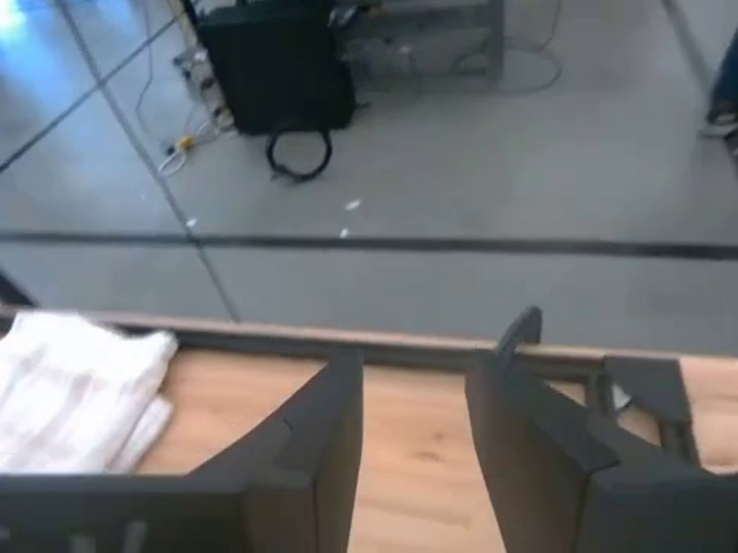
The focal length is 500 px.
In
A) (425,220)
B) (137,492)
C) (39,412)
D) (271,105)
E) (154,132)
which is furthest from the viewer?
(154,132)

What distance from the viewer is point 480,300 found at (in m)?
1.629

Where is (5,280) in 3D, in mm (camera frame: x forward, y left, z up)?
(700, 511, -5)

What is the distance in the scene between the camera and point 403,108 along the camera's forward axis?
8.353 ft

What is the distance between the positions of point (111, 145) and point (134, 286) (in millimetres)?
1274

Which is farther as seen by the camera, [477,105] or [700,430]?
[477,105]

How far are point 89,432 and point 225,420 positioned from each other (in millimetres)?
128

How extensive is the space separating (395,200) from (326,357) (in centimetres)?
159.2

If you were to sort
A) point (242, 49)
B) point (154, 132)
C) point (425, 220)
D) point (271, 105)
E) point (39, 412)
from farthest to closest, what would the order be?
point (154, 132) > point (271, 105) > point (242, 49) > point (425, 220) > point (39, 412)

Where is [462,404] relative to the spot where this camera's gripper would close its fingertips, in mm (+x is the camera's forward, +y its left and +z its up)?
(352, -75, -100)

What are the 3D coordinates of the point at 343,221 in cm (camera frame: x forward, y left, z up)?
(201.9, 10.2, 22.0)

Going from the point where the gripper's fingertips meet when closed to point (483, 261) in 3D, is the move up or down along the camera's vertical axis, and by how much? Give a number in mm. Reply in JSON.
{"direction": "up", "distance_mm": 70}

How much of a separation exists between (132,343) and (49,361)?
0.299 ft

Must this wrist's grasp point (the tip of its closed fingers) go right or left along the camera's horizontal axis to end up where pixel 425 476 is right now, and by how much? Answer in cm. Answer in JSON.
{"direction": "right", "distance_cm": 3.6}

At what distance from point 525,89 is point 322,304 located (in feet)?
5.240

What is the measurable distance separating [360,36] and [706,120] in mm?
1734

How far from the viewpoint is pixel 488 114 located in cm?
239.2

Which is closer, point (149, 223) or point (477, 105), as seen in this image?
point (149, 223)

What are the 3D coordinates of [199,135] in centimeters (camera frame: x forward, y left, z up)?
(269.3, 91.5, 75.9)

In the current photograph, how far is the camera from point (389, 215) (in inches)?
78.51

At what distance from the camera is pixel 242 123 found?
2.525 metres

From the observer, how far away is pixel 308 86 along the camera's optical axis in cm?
233.1

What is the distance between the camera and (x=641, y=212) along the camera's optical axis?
1.785m

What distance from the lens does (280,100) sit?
240.0cm

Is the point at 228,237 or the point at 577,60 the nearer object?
the point at 228,237

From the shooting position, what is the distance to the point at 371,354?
50.7cm

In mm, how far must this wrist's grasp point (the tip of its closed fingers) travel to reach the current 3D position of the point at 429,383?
387
